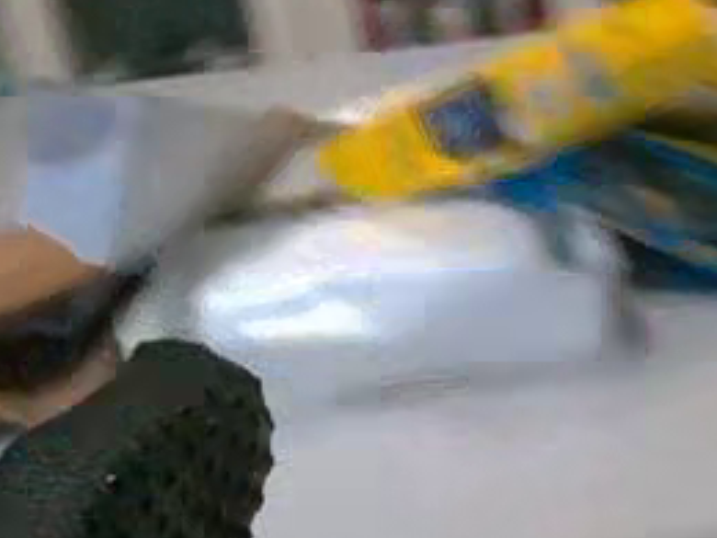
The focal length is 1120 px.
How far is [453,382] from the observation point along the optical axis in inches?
13.30

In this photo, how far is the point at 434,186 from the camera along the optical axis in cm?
40.2

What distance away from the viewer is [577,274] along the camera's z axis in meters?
0.323

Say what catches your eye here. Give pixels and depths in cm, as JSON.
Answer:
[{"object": "yellow packet", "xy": [586, 97], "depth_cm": 33.4}, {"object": "white foam tray", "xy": [392, 299], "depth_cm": 33.9}]

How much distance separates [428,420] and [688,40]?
0.129m

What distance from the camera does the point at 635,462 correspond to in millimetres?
280

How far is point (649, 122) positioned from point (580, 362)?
3.18 inches

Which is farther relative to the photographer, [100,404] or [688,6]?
[688,6]

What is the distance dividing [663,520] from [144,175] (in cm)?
18.8

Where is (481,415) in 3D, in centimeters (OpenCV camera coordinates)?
(3.5, 4.2, 31.7)

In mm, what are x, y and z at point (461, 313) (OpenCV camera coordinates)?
(31, 13, 329)

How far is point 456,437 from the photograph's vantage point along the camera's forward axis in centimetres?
30.8

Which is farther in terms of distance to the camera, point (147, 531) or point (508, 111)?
point (508, 111)

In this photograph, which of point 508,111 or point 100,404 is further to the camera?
point 508,111

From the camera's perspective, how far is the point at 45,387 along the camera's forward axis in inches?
14.47

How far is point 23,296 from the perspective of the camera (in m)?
0.358

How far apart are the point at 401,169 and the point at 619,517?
7.33 inches

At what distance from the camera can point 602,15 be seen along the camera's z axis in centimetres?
32.5
